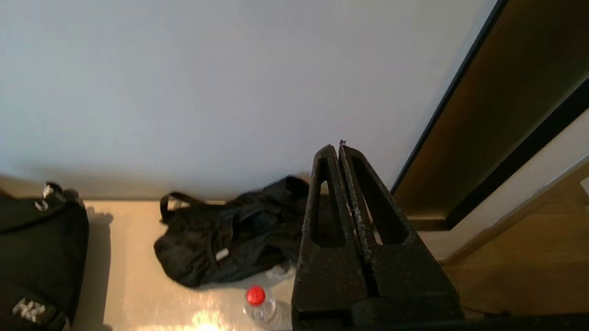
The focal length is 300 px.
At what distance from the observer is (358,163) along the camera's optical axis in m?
0.116

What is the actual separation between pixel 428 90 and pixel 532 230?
1.664 meters

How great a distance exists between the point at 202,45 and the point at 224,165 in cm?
32.4

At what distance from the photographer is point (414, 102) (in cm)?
56.6

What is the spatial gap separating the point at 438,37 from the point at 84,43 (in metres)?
0.553

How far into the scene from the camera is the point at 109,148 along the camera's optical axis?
676 mm

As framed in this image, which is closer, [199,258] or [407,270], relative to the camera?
[407,270]

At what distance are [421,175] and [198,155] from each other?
57.7 centimetres

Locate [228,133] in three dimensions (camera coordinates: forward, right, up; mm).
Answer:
(637, -146, 73)

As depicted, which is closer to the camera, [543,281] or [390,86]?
[390,86]

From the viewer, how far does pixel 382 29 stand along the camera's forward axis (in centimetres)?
44.6

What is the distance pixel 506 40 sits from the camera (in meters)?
0.465

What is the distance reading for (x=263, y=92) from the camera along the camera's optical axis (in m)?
0.547

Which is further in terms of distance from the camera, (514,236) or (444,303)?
(514,236)

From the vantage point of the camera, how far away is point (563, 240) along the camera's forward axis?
166.0cm

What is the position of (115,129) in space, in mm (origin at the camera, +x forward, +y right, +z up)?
(628, -384, 79)

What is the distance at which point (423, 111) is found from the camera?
1.925 feet

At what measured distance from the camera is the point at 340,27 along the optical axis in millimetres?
444

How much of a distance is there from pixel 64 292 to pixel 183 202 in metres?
0.317

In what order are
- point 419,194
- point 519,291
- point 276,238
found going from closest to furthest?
point 276,238
point 419,194
point 519,291

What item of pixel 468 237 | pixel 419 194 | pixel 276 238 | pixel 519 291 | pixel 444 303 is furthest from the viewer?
pixel 519 291

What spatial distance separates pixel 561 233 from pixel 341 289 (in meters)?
2.221

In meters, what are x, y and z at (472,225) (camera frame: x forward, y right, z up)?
(1.108, 0.659, -0.220)
